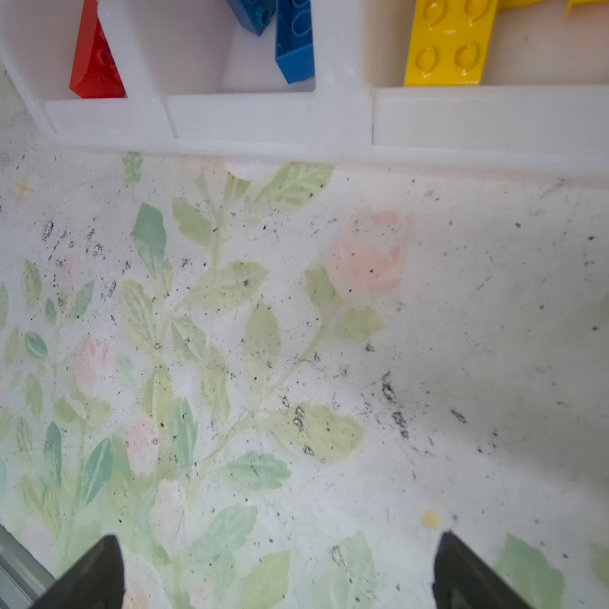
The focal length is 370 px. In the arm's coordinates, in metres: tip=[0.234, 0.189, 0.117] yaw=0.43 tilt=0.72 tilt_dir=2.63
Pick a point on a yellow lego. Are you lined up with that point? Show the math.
Yellow lego: pixel (453, 22)
Spot straight below the gripper: (369, 466)
Offset right in the image ~ 0.048 m
Offset up in the image ~ 0.178 m
Image right, in the arm's axes = (cos(yaw), sin(yaw)) = (cos(0.43), sin(0.43)) = (0.909, 0.417)
Image up, in the arm's axes = (-sin(yaw), cos(yaw)) = (-0.417, 0.909)
Move = offset right * image right + offset up * image up = 0.048 * (0.909, 0.417) + 0.178 * (-0.417, 0.909) = (-0.031, 0.182) m
Target = tip + move = (0.234, 0.189) + (-0.031, 0.182) = (0.203, 0.371) m
Distance to move = sqrt((-0.031)**2 + 0.182**2) = 0.185 m
Lined up (within 0.02 m)? 0.185 >= 0.02, so no
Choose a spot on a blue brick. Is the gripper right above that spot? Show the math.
Blue brick: pixel (296, 35)
Spot straight below the gripper: (369, 466)
Offset right in the image ~ -0.028 m
Offset up in the image ~ 0.215 m
Image right, in the arm's axes = (cos(yaw), sin(yaw)) = (cos(0.43), sin(0.43)) = (0.909, 0.417)
Image up, in the arm's axes = (-sin(yaw), cos(yaw)) = (-0.417, 0.909)
Move = offset right * image right + offset up * image up = -0.028 * (0.909, 0.417) + 0.215 * (-0.417, 0.909) = (-0.115, 0.184) m
Target = tip + move = (0.234, 0.189) + (-0.115, 0.184) = (0.119, 0.373) m
Distance to move = sqrt((-0.115)**2 + 0.184**2) = 0.217 m
Lined up (within 0.02 m)? 0.217 >= 0.02, so no
